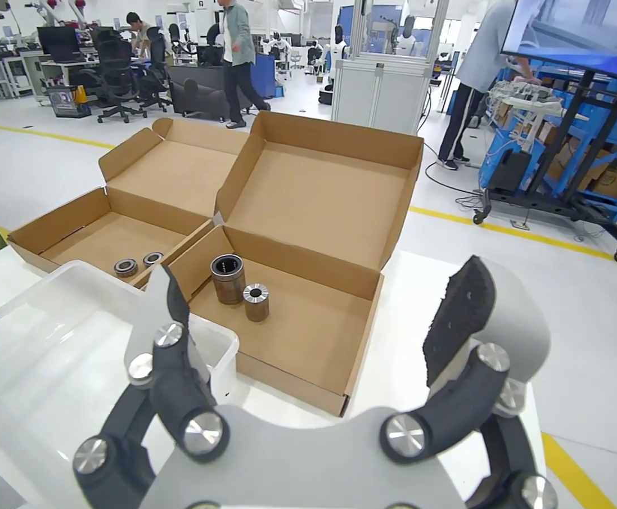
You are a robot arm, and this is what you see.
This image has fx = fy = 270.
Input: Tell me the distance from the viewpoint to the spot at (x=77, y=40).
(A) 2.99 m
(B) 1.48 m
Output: A
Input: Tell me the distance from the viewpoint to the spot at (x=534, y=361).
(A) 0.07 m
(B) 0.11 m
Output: A
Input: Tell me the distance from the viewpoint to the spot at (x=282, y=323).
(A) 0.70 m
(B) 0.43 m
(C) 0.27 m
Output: B
